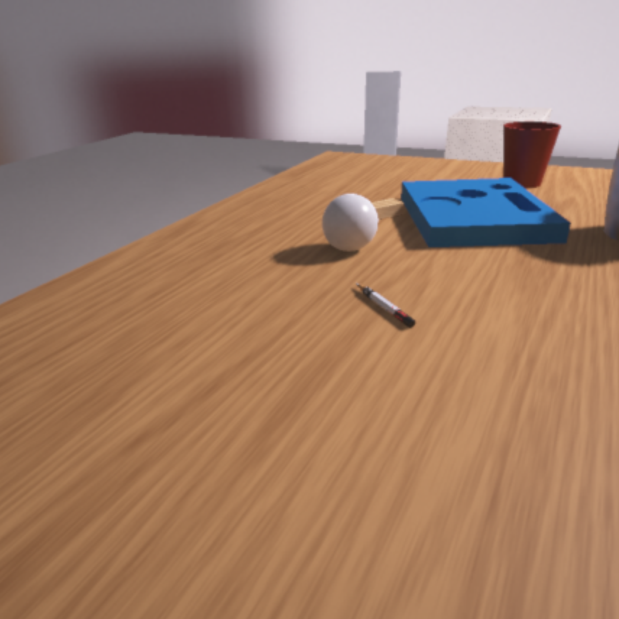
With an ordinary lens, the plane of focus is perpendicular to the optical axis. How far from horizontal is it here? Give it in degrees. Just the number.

63

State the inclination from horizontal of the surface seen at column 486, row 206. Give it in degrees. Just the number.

2

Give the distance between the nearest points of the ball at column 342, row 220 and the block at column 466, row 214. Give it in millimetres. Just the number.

54

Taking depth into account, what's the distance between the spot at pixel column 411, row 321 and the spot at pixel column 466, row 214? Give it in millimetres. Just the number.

227

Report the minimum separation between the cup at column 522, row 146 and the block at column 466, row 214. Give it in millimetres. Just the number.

35

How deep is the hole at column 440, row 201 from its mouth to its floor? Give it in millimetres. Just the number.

4

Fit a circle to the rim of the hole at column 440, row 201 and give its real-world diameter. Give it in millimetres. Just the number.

47

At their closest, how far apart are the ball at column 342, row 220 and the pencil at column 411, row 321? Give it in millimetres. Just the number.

69

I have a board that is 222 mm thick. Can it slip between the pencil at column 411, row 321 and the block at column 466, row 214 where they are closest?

Nope.

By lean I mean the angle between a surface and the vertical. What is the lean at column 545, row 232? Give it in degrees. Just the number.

0

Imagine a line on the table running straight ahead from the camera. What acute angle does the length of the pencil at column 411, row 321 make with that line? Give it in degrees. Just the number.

25

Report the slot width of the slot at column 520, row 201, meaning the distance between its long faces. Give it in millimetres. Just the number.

23

